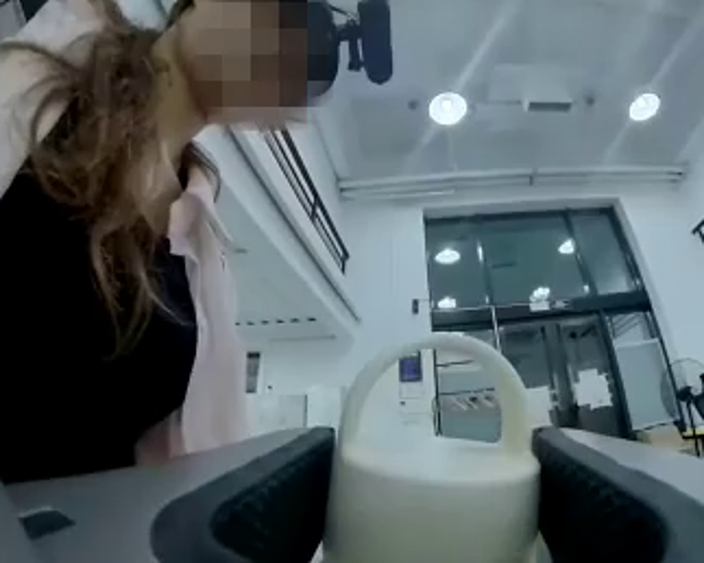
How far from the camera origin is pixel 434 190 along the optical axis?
17.614 ft

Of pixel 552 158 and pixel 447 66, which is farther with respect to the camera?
pixel 552 158

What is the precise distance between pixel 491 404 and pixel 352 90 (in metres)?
4.946

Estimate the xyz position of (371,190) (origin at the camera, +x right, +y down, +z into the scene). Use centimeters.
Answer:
(30.3, -154.7, 554.4)

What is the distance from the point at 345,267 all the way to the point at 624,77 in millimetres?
5298

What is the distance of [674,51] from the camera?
2.628 m

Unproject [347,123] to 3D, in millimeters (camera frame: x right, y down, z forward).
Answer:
(-146, -2541, 5073)

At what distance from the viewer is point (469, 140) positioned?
4939mm

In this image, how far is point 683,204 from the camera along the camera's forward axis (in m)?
3.953

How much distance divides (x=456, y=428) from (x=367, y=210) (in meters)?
3.737

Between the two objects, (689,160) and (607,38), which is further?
(689,160)

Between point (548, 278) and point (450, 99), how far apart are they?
315.6cm

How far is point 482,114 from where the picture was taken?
4480mm

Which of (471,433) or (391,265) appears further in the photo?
(391,265)

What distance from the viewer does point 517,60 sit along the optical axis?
3646 millimetres

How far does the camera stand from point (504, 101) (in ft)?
13.787

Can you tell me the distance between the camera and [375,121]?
194.81 inches

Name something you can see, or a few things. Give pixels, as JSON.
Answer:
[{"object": "arched loop handle", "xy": [426, 350]}]
